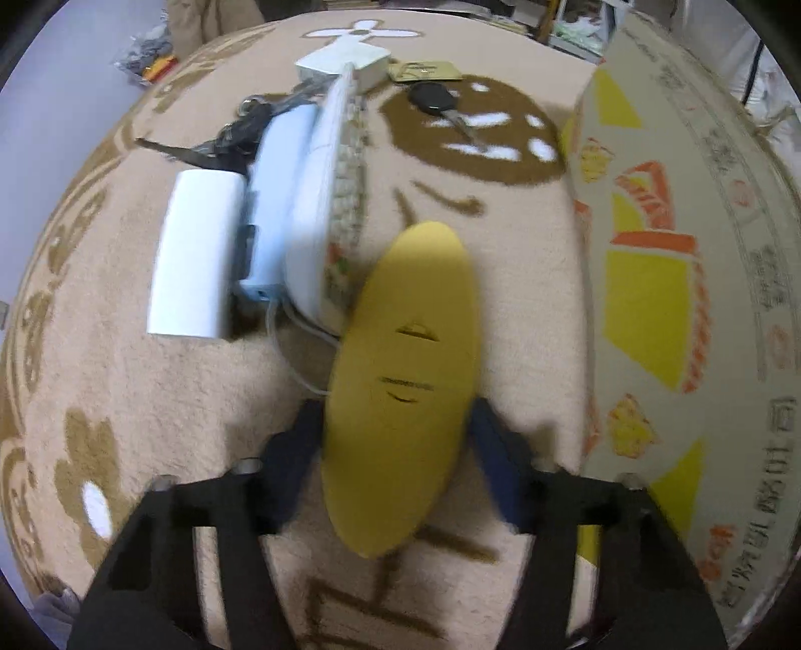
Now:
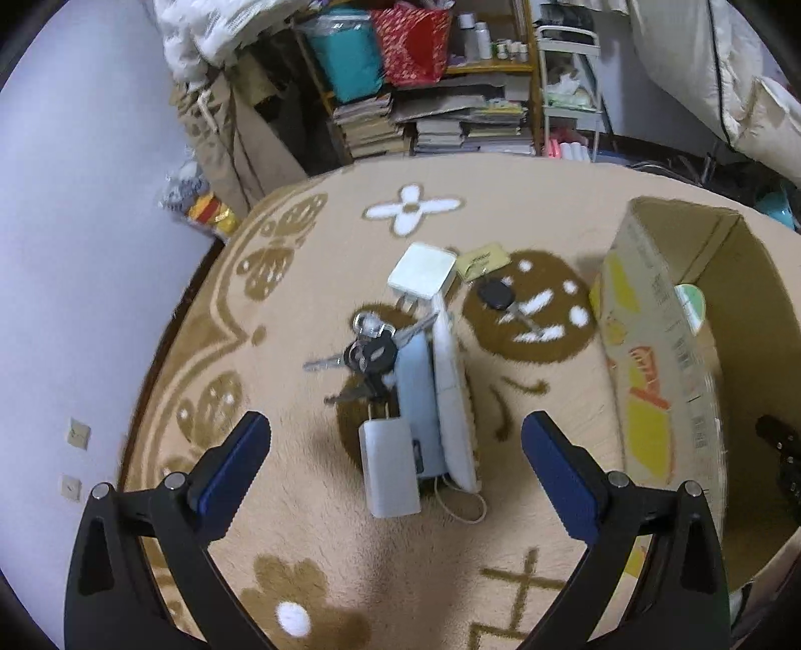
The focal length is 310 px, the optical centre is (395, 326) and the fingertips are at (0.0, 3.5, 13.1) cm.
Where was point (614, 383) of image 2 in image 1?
[583, 236]
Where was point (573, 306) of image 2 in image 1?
[535, 138]
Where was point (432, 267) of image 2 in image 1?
[356, 55]
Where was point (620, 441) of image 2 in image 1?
[586, 322]
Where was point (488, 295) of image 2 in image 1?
[421, 96]
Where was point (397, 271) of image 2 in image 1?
[310, 56]
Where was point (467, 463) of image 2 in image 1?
[313, 254]
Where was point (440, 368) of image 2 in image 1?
[317, 129]
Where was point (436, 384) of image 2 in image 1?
[306, 152]
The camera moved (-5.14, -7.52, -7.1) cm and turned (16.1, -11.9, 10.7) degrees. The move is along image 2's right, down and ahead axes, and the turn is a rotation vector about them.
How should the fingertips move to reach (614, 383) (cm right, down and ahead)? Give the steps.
Match in image 1: (583, 236)
Lens distortion: too large to triangulate
Depth: about 19.4 cm
Right of the camera: about 17.0 cm
Down from the camera: about 4.4 cm
From the fingertips = (right, down, depth) - fingertips = (17.0, 4.4, 19.4) - (0.0, 3.5, 13.1) = (17.0, 0.9, 6.3) cm
Between the fingers? no
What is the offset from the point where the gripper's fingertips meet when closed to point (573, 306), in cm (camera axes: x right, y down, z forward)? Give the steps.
Match in image 1: (535, 138)
Lens distortion: too large to triangulate
Depth: about 23.8 cm
Right of the camera: about 15.5 cm
Down from the camera: about -1.8 cm
From the fingertips = (right, down, depth) - fingertips = (15.5, -1.8, 23.8) - (0.0, 3.5, 13.1) = (15.5, -5.3, 10.7) cm
Between the fingers? no
